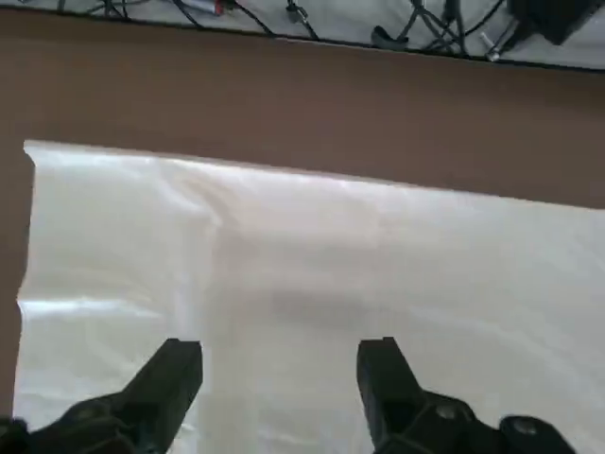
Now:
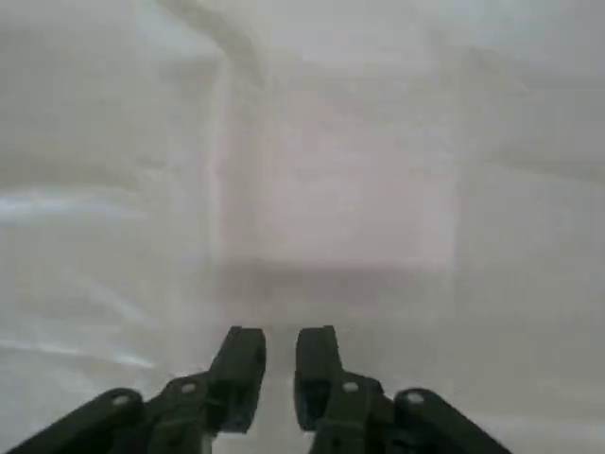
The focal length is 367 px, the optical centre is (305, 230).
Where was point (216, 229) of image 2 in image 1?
[208, 328]
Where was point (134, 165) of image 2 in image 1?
[154, 283]
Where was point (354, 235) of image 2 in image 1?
[300, 337]
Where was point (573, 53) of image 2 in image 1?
[450, 225]
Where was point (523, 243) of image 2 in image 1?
[412, 348]
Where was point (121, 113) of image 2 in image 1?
[147, 247]
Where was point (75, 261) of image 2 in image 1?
[112, 344]
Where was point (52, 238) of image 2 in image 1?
[97, 328]
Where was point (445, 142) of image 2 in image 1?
[363, 279]
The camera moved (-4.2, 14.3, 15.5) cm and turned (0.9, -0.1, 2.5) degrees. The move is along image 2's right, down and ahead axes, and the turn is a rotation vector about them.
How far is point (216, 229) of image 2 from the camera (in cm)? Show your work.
In image 1: (208, 328)
Lens distortion: small
With the camera's turn undone = (208, 328) rotated by (-0.9, 0.1, -2.5) degrees = (213, 338)
Disparity in y = 338 - 229 = 109 px
Pixels from centre = 338 - 230 = 108 px
Depth = (focal length · move down - pixels from centre · move ahead) / disparity = (367 · 14.3 - 108 · 15.5) / 109 = (5248.1 - 1674) / 109 = 3574.1 / 109 = 32.8 cm
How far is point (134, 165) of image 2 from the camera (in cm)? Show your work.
In image 1: (154, 283)
Lens distortion: small
With the camera's turn undone = (154, 283) rotated by (-0.9, 0.1, -2.5) degrees = (157, 295)
Disparity in y = 295 - 165 = 130 px
Pixels from centre = 295 - 230 = 65 px
Depth = (focal length · move down - pixels from centre · move ahead) / disparity = (367 · 14.3 - 65 · 15.5) / 130 = (5248.1 - 1007.5) / 130 = 4240.6 / 130 = 32.6 cm
